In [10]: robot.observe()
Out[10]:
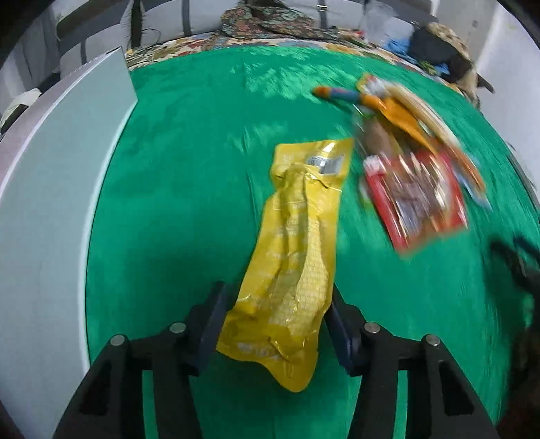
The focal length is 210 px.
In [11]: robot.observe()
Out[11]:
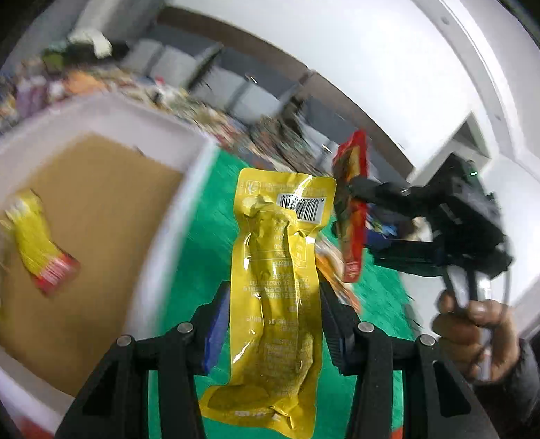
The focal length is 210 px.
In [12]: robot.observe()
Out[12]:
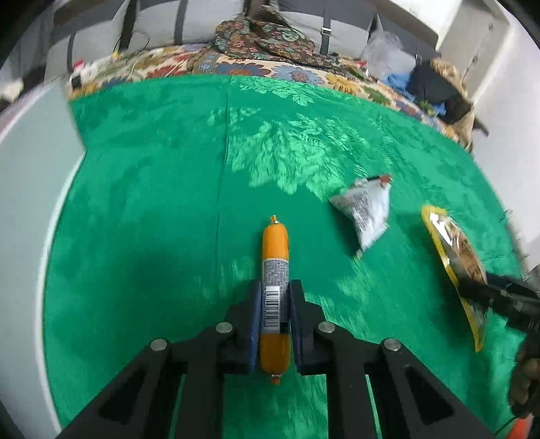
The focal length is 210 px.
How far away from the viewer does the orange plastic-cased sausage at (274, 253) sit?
12.4 cm.

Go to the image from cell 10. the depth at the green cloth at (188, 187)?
14.7 cm.

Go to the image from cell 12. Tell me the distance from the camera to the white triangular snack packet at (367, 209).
14.6 cm.

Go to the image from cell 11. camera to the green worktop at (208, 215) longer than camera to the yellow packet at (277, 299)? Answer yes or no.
Yes.

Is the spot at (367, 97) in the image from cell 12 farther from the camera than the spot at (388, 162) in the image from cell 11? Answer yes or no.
No.

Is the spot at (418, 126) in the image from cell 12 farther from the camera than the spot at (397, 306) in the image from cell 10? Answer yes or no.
Yes.

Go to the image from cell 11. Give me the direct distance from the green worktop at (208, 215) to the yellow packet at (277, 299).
31.0 cm.

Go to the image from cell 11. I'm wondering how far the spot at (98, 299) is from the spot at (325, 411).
34.6 cm.

